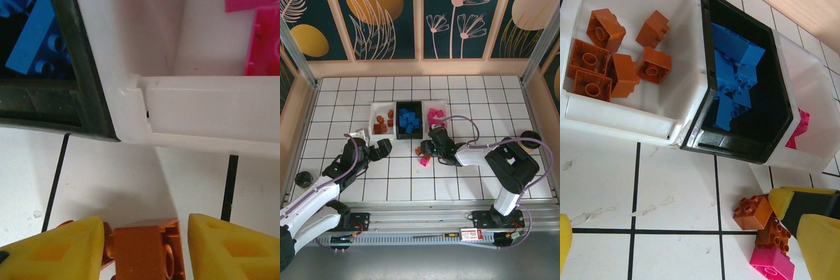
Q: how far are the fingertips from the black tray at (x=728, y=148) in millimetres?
169 millimetres

